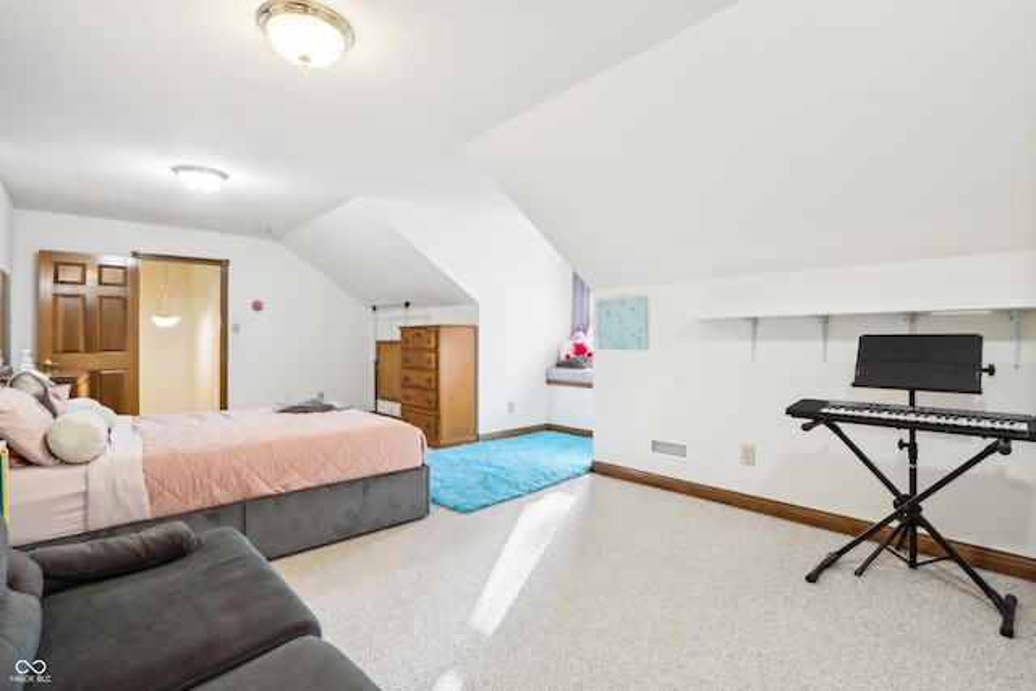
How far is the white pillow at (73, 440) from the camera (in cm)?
220.1
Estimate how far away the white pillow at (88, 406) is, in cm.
308.8
